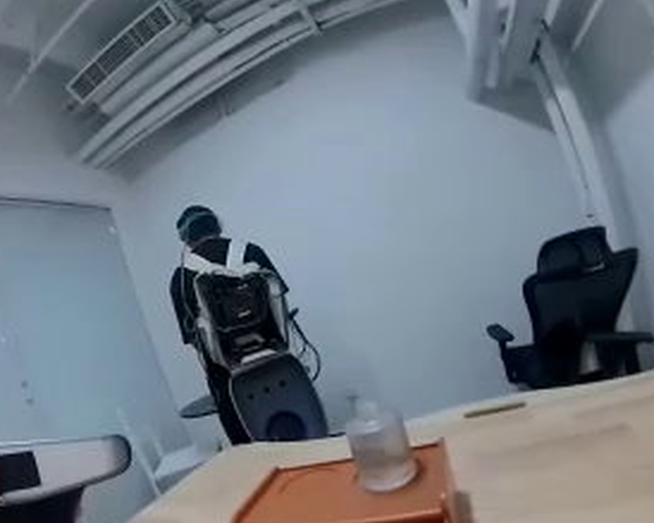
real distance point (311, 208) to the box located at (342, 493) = 2.15 metres
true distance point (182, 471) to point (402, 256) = 1.81 metres
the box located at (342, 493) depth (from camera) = 0.35 metres
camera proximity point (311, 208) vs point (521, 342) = Point (521, 342)
